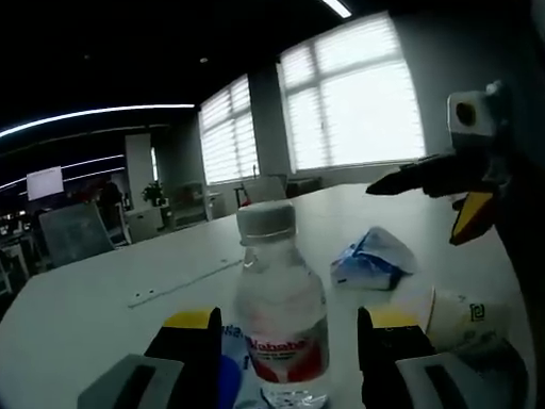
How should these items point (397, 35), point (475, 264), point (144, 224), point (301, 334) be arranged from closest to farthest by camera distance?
point (301, 334), point (475, 264), point (397, 35), point (144, 224)

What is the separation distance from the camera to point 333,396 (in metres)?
0.14

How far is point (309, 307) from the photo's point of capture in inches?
4.32

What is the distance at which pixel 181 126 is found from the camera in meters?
4.86

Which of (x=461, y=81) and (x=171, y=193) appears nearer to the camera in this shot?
(x=461, y=81)

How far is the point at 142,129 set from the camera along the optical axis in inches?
179.35

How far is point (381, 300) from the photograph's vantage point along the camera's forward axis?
0.27 meters

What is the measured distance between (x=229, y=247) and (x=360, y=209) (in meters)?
0.54

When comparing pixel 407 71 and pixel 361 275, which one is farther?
pixel 407 71

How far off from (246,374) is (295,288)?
146mm

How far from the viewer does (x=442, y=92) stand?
148.9 centimetres

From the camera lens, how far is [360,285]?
0.32 meters

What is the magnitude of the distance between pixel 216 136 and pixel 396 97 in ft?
10.67

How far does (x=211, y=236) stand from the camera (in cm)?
79.9

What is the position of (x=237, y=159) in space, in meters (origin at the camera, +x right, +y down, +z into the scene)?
(-0.601, -0.769, 3.788)

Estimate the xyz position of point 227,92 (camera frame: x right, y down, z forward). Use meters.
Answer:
(-0.871, -2.042, 3.719)

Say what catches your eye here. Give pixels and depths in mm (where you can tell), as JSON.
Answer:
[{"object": "blue-white packet", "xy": [368, 263], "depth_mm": 311}, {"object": "bottle", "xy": [280, 317], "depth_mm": 106}, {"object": "white table", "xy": [85, 307]}, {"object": "paper cup", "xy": [465, 317], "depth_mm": 112}]

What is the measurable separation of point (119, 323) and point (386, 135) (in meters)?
2.48
